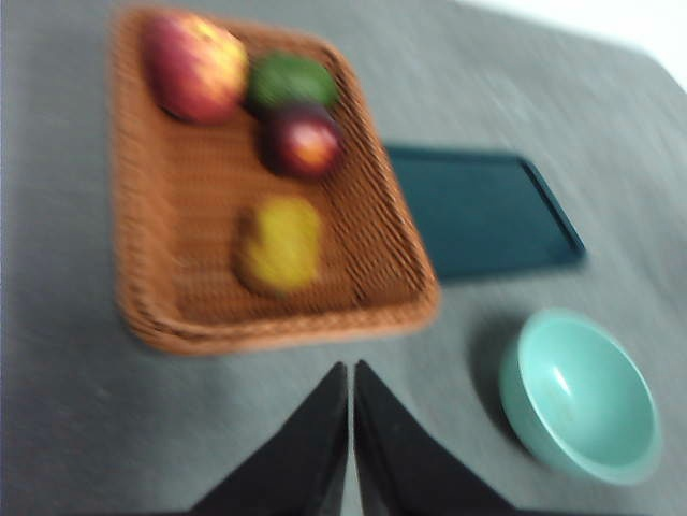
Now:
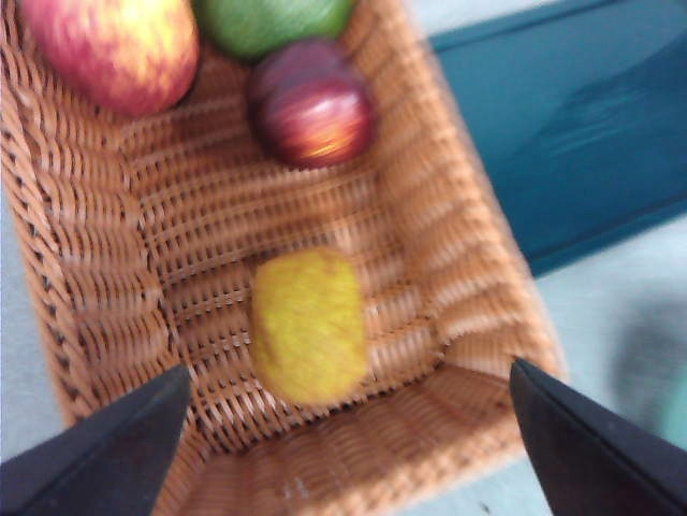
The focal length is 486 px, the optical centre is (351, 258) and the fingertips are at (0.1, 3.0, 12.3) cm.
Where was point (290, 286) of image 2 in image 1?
[281, 205]
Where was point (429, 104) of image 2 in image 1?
[375, 151]
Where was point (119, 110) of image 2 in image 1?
[181, 112]
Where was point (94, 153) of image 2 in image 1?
[159, 130]
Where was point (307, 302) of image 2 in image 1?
[293, 215]
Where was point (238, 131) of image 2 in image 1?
[247, 154]
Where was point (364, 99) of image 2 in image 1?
[337, 136]
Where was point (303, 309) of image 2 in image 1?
[289, 217]
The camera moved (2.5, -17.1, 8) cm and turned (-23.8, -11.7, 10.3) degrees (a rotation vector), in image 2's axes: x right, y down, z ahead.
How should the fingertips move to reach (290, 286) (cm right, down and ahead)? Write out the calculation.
Match in image 1: (281, 205)
Lens distortion: small
With the camera's turn undone = (281, 205) rotated by (23.8, 11.7, -10.3) degrees = (349, -14)
Shift in y = -14 - 286 = -300 px
Pixels from centre = -14 - 258 = -272 px
Depth = (focal length * move down - pixels from centre * move ahead) / shift = (486 * (-17.1) - (-272) * 8) / (-300) = (-8310.6 - (-2176)) / (-300) = -6134.6 / (-300) = 20.4 cm
Right of the camera = (x - centre x) * depth / focal length = (290 - 351) * 20.4 / 486 = -2.6 cm
Down from the camera = (y - centre y) * depth / focal length = (286 - 258) * 20.4 / 486 = 1.2 cm
From the fingertips = (right, down, depth) - fingertips = (-2.6, 1.2, 20.4) - (0.1, 3.0, 12.3) = (-2.7, -1.8, 8.1) cm
Would closing now pinch that exact spot? no
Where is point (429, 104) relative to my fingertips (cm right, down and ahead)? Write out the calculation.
Match in image 1: (375, 151)
Lens distortion: small
With the camera's turn undone = (375, 151) rotated by (23.8, 11.7, -10.3) degrees = (448, -119)
Shift in y = -119 - 104 = -223 px
Pixels from centre = -119 - 258 = -377 px
Depth = (focal length * move down - pixels from centre * move ahead) / shift = (486 * (-17.1) - (-377) * 8) / (-223) = (-8310.6 - (-3016)) / (-223) = -5294.6 / (-223) = 23.7 cm
Right of the camera = (x - centre x) * depth / focal length = (429 - 351) * 23.7 / 486 = 3.8 cm
Down from the camera = (y - centre y) * depth / focal length = (104 - 258) * 23.7 / 486 = -7.5 cm
From the fingertips = (right, down, depth) - fingertips = (3.8, -7.5, 23.7) - (0.1, 3.0, 12.3) = (3.7, -10.5, 11.4) cm
Would closing now pinch that exact spot? no
